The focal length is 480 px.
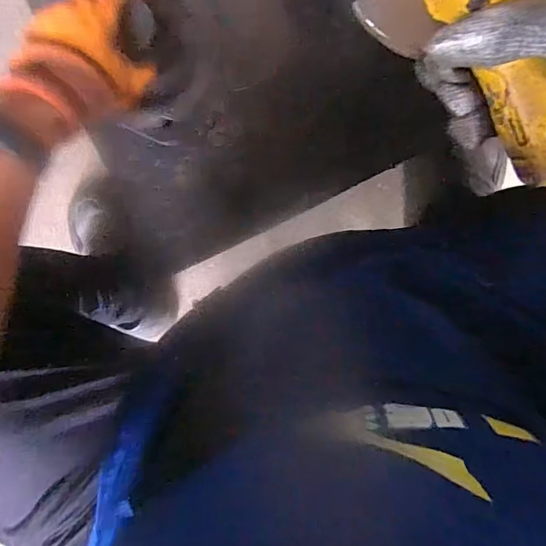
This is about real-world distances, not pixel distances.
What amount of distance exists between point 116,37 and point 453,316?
1.096 feet

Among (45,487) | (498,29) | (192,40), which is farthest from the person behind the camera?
(192,40)

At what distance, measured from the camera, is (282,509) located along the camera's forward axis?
0.38 m

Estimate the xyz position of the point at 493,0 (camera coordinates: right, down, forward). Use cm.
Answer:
(11.5, -14.3, 24.0)

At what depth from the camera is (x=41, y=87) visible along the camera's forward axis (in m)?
0.30

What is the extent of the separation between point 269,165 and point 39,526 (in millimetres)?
326

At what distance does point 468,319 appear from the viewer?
1.280ft

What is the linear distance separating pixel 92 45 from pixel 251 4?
0.15 metres

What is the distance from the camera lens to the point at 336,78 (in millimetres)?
398

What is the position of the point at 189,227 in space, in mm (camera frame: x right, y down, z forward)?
(-79, -44, 443)

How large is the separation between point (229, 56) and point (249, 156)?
0.298ft

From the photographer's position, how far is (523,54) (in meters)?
0.23

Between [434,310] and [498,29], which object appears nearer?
[498,29]

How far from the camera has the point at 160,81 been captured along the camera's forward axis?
1.320ft

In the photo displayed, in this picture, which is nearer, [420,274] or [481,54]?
[481,54]

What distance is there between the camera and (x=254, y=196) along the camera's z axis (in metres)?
0.44

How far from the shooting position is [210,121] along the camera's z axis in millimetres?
423

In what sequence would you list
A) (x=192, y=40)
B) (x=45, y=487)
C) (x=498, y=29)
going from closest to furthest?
(x=498, y=29) < (x=45, y=487) < (x=192, y=40)

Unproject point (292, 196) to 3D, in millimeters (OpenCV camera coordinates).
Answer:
(17, -72, 433)

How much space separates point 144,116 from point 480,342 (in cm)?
33.1

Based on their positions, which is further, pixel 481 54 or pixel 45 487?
pixel 45 487

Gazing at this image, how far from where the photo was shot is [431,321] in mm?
403

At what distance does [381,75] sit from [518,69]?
161 millimetres
